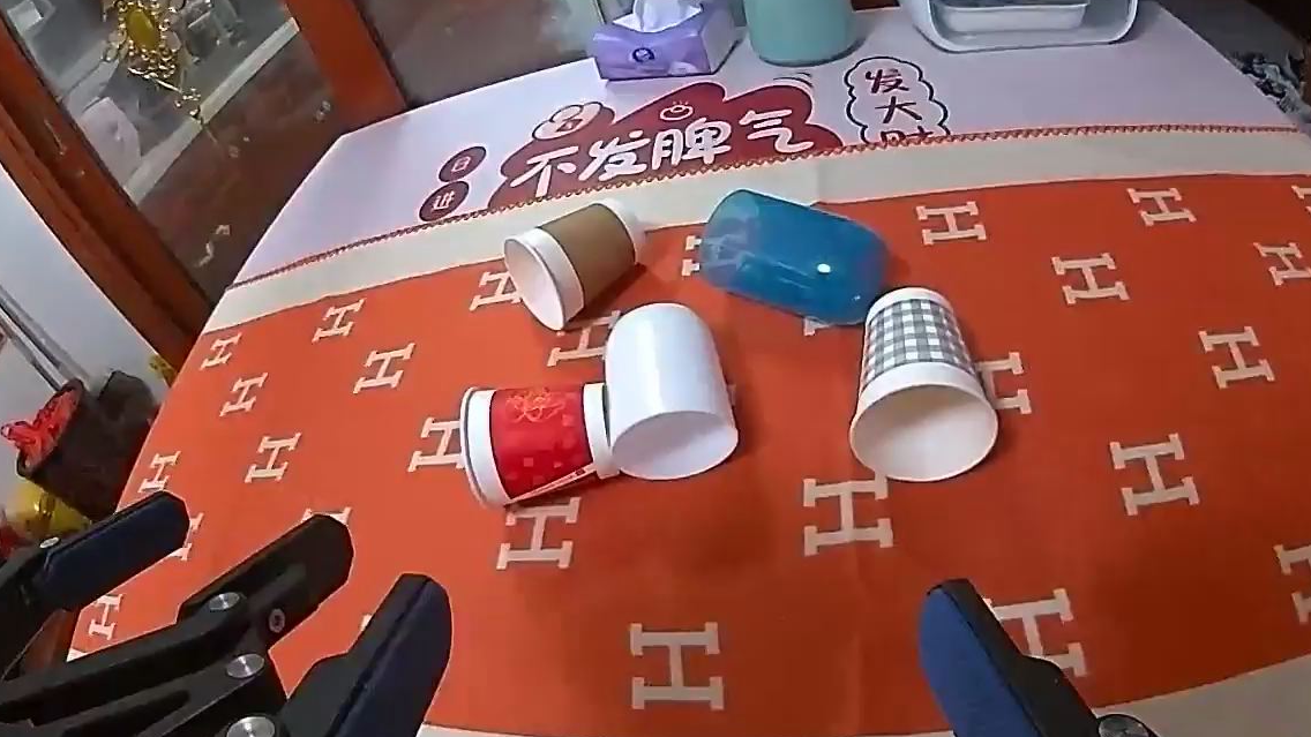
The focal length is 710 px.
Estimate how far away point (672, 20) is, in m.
0.701
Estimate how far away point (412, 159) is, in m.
0.771
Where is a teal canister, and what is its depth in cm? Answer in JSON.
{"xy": [798, 4], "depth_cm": 62.2}
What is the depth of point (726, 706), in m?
0.321
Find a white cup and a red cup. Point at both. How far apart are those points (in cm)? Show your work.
White cup: pixel (668, 399), depth ≈ 37.0 cm
Red cup: pixel (527, 441), depth ≈ 37.9 cm
Offset in the image plane ≈ 8.0 cm
Depth offset = 37.9 − 37.0 = 0.9 cm
Total distance = √(offset in the image plane² + depth offset²) = √(8.0² + 0.9²) = 8.1 cm
